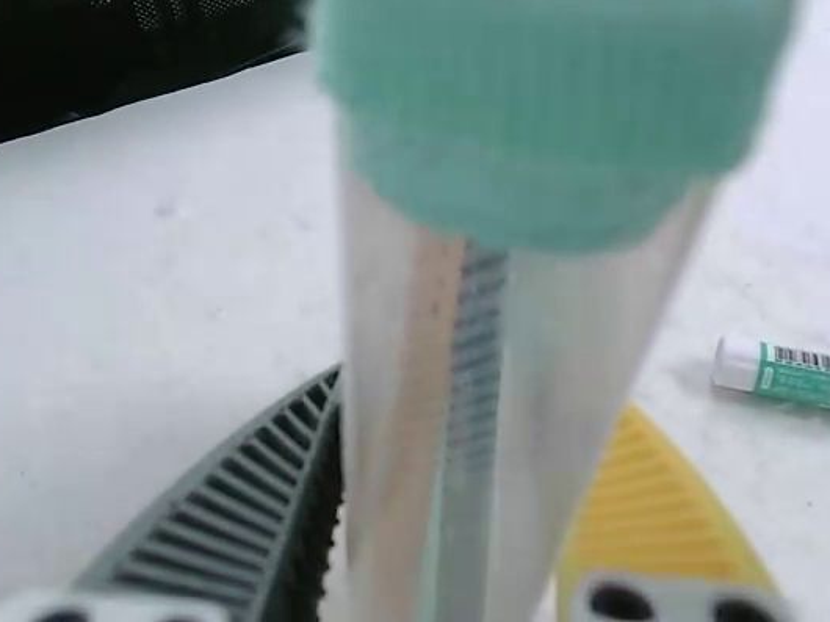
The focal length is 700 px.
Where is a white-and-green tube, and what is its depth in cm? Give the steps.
Pixel: (808, 381)
Opposite edges: (806, 404), (816, 352)
Apparent span = √((816 - 806)² + (404 - 352)²) = 53 px
True span ≈ 2.0 cm
Distance from the camera = focal length · true span / apparent span = 700 · 2.0 / 53 = 26.4 cm
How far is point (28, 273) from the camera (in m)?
0.366
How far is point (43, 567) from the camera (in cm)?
25.1
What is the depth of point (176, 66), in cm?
64.8
